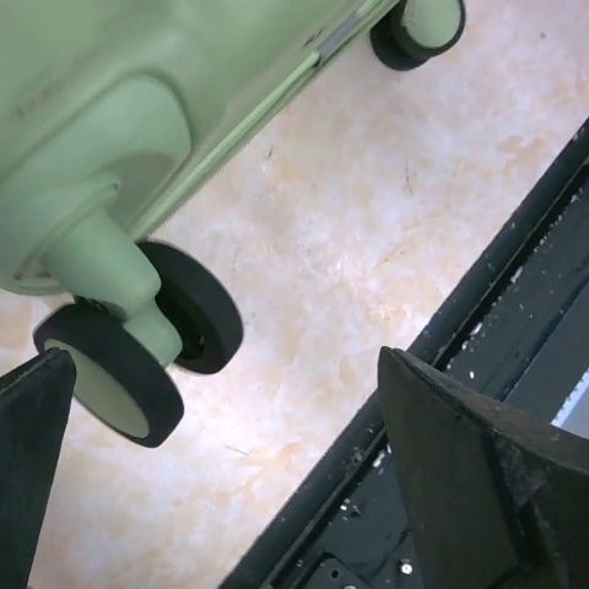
With two side-by-side cameras at this spot, which would have the bigger pixel offset between views: the black wheel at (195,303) or the caster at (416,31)?
a: the caster
b: the black wheel
=> b
If you slide a sheet of paper down over the printed photo from its top edge, which of the caster or the black wheel gets hidden first?
a: the caster
b: the black wheel
=> a
Would packing the caster away shrink the tally of items right of the gripper in the camera's view?
a: no
b: yes
=> b
In a 180-degree rotated copy of this photo, is the gripper to the right of the caster?
a: yes
b: no
=> a
Which of the black wheel or the caster sits with a smaller gap to the image's lower border?
a: the black wheel
b: the caster
=> a
